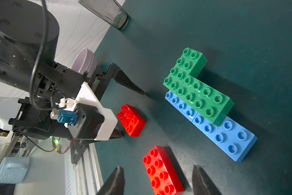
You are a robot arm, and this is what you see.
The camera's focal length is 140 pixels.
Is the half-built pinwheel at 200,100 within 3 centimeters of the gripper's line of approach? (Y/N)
N
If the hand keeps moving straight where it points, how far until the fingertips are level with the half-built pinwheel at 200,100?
8.7 centimeters
